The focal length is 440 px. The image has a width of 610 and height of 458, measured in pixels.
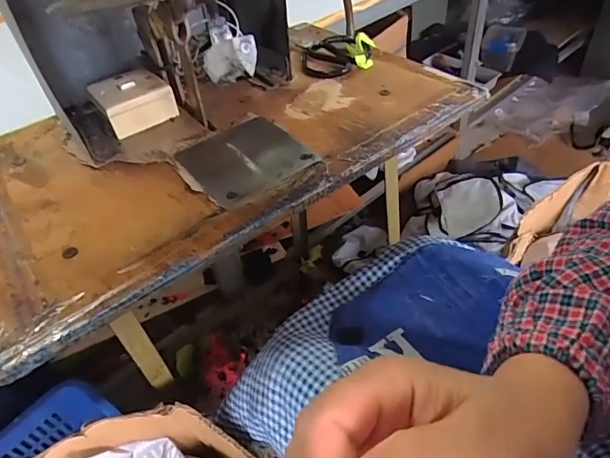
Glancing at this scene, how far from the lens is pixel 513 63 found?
1.822m

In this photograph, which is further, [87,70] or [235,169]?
[87,70]

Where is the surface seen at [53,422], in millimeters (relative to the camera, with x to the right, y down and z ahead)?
(-476, 367, 853)

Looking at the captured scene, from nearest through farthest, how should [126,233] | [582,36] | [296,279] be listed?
[126,233] < [296,279] < [582,36]

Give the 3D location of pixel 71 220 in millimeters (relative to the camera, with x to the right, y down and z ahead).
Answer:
(-243, -9, 468)

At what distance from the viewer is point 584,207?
84.7 cm

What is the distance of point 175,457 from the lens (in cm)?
56.4

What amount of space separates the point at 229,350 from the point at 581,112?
1819mm

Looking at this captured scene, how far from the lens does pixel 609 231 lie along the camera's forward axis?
296 mm

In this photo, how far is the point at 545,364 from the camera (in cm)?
21.6

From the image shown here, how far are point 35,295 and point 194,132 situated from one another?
0.268m

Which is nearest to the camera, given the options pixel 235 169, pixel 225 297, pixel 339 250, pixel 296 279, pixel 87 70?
pixel 235 169

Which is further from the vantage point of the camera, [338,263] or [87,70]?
[338,263]

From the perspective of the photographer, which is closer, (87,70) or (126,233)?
(126,233)

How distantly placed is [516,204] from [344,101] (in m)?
0.876

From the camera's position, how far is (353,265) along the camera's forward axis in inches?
51.09

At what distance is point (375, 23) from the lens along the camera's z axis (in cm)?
107.7

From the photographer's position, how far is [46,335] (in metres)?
0.366

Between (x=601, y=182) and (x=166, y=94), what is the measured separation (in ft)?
2.535

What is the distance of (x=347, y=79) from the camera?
0.635 metres

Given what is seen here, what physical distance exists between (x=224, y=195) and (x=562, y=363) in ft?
1.134

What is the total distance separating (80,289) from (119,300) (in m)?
0.049

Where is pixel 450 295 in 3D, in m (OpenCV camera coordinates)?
(0.161, 0.074, 0.487)
